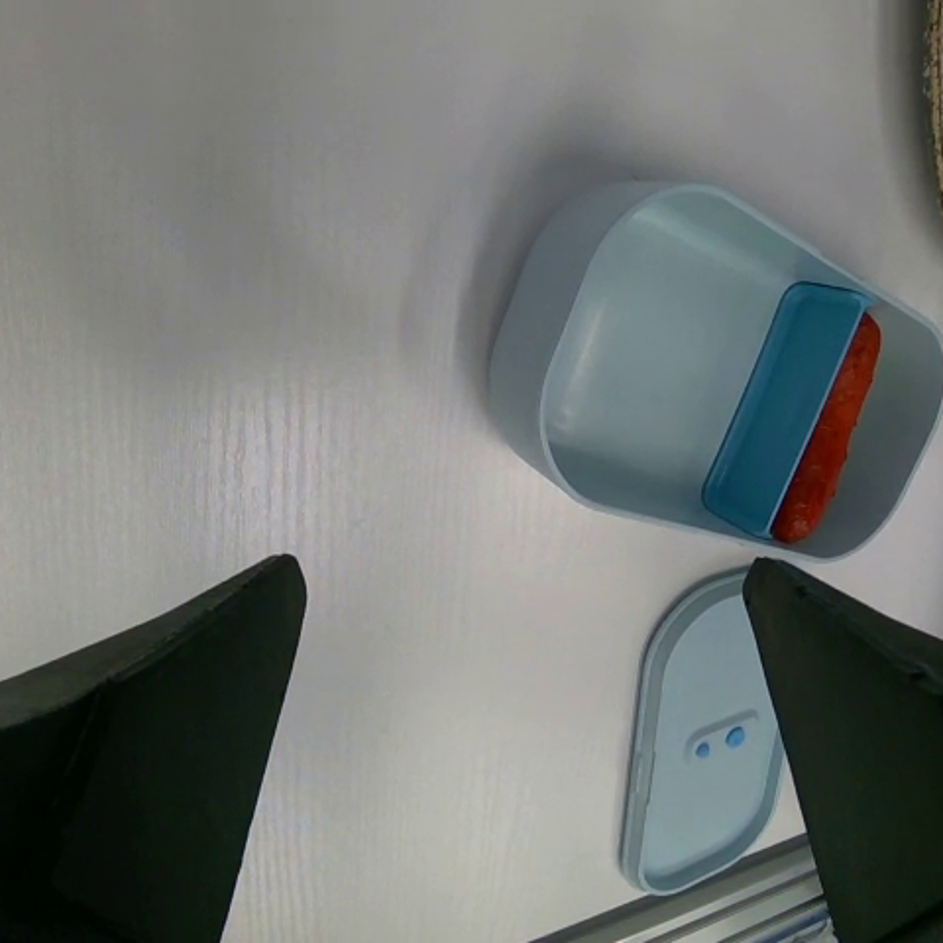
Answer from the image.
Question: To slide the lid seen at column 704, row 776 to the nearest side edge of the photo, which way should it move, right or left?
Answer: Right

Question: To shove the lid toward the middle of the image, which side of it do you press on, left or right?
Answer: Right

